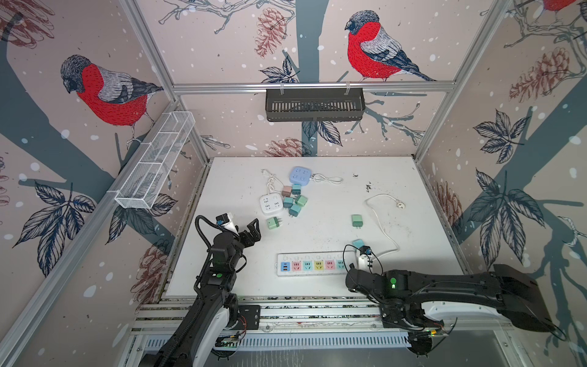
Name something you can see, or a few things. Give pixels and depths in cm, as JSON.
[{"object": "pink plug adapter", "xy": [287, 189], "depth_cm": 107.9}, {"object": "white wire mesh shelf", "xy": [141, 187], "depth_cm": 71.9}]
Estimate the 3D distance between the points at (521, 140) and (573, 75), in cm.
18.6
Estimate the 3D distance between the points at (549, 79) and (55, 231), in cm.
127.2
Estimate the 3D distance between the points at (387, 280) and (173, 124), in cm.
97.2
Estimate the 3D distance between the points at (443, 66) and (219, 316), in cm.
118.1
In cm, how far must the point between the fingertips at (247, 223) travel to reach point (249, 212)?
17.1
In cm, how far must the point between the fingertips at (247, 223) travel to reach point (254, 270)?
18.4
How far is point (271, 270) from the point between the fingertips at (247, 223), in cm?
20.2
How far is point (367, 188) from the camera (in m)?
1.103
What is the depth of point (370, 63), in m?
0.903
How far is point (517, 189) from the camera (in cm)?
67.0
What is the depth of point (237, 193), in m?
1.093
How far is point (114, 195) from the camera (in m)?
0.634
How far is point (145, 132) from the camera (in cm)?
82.3
